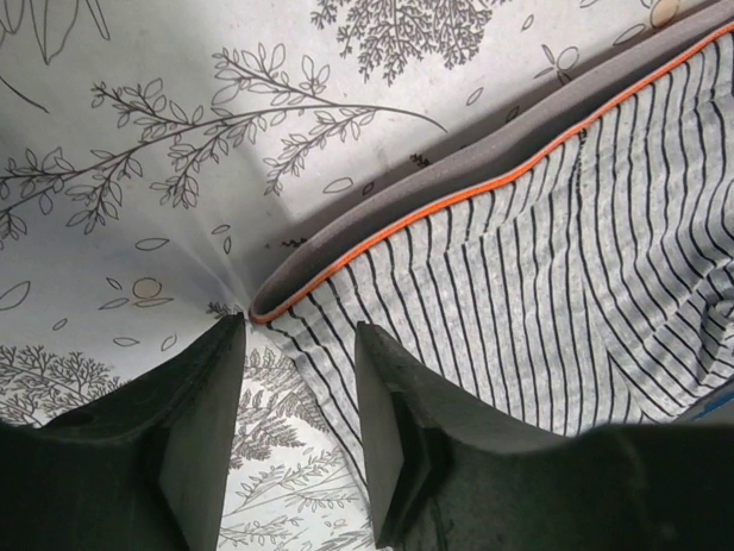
Euclidean distance to the waistband near x=468, y=170 from fingertips = 67 millimetres
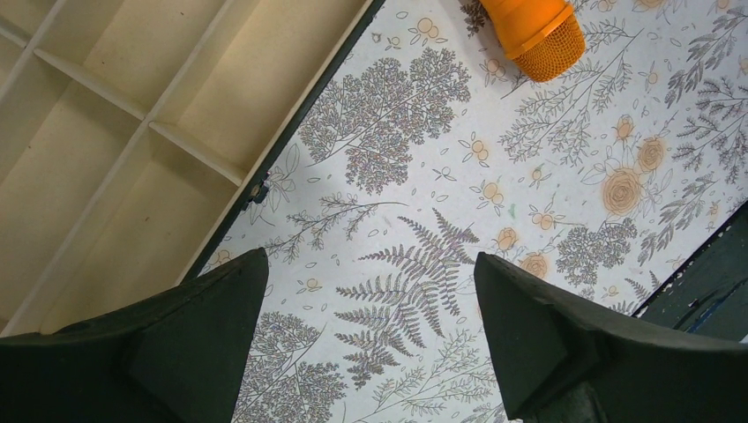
Euclidean distance to the orange carrot-shaped stick near x=538, y=31 from fingertips = 195 millimetres
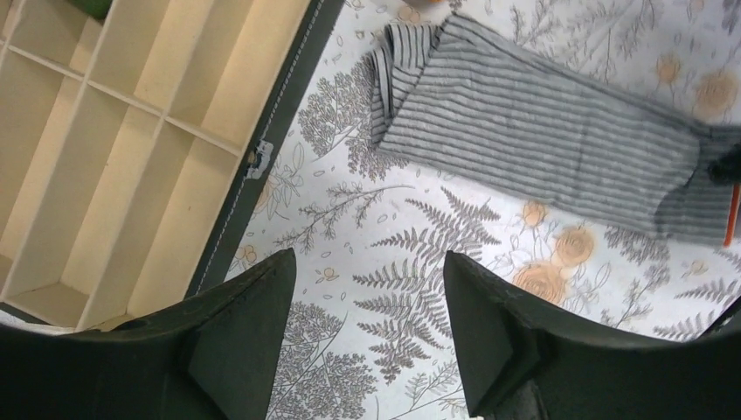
Euclidean distance to the striped underwear near x=542, y=122 from fingertips = 199 millimetres
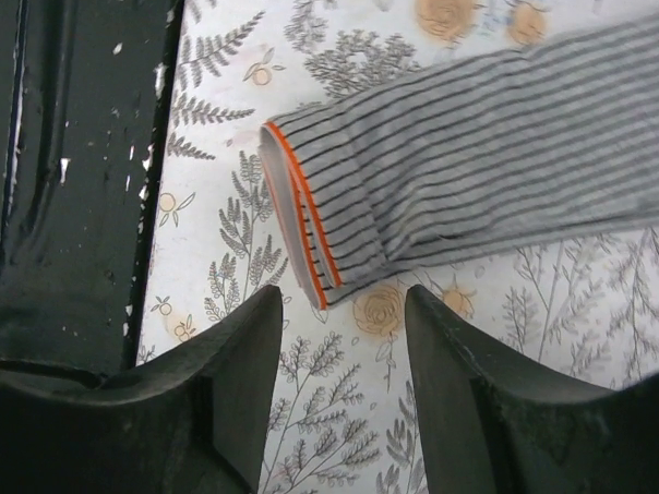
Euclidean distance to the black base rail near x=42, y=134 from fingertips = 162 millimetres
